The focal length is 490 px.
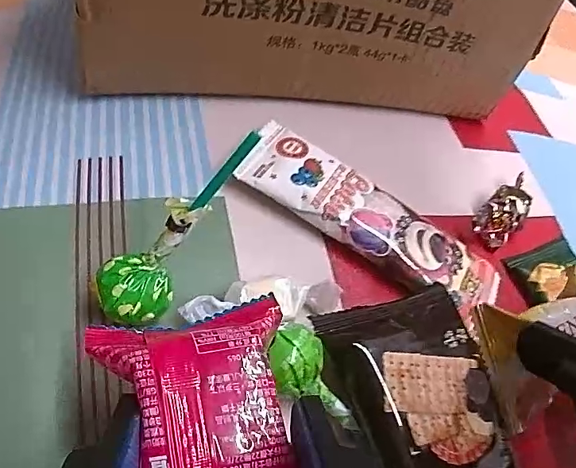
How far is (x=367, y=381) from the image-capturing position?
14.9 centimetres

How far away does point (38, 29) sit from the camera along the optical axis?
0.24 meters

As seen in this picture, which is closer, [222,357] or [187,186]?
[222,357]

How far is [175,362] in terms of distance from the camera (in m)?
0.11

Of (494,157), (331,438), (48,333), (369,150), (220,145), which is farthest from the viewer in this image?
(494,157)

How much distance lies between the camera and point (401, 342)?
15.7cm

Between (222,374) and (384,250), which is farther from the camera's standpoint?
(384,250)

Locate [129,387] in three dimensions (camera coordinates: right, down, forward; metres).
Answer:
(-0.051, 0.049, 0.146)

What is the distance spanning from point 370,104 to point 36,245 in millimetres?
181

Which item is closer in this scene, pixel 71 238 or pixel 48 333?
pixel 48 333

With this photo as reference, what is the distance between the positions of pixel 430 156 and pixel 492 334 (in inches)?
4.39

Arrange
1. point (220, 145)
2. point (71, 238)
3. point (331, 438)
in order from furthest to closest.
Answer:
point (220, 145)
point (71, 238)
point (331, 438)

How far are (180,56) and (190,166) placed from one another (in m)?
0.05

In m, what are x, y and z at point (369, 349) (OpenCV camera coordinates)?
(0.027, 0.036, 0.153)

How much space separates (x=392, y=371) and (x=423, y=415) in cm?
1.7

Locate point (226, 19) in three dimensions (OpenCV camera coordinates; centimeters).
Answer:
(-2.4, -9.2, 19.3)

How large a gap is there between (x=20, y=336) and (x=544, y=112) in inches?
14.18

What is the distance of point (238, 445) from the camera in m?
0.10

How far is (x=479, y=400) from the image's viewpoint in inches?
6.03

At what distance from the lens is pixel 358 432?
151 millimetres

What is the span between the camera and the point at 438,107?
0.27 metres

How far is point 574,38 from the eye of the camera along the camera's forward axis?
0.47 meters

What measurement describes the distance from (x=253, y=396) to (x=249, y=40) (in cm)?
15.7
